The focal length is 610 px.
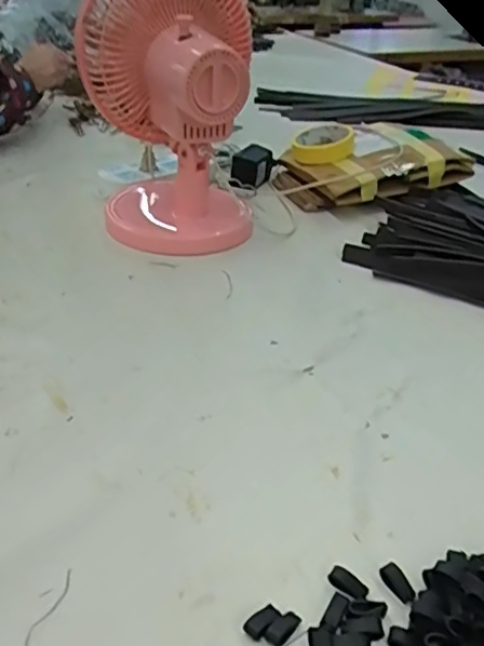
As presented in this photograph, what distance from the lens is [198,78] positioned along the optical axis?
645 millimetres

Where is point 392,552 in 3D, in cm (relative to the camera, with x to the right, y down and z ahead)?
(9.6, 14.7, 39.1)

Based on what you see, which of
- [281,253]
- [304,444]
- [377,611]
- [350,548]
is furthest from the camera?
[281,253]

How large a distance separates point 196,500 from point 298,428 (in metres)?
0.111

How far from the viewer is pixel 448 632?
12.72 inches

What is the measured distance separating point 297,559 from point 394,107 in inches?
47.59

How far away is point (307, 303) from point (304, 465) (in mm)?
240

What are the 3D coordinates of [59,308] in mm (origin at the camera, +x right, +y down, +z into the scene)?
(-182, -15, 608)

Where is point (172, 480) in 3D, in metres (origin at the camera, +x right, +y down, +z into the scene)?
(-0.049, 0.111, 0.430)

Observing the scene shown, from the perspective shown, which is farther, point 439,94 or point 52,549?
point 439,94

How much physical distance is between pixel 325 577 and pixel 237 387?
0.633ft

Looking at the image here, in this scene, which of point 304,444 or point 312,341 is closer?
point 304,444

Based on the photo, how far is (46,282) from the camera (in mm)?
636

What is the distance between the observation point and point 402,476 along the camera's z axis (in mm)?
448

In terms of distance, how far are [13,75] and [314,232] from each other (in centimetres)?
61.4

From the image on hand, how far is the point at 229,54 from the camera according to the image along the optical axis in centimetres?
64.0

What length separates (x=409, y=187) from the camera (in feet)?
2.925

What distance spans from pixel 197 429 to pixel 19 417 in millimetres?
138

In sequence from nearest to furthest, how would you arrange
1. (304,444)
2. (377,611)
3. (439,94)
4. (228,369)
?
(377,611)
(304,444)
(228,369)
(439,94)

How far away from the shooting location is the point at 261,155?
3.178ft

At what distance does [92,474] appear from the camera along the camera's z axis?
0.423m

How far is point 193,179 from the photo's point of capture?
30.72 inches

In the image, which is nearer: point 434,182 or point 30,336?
point 30,336
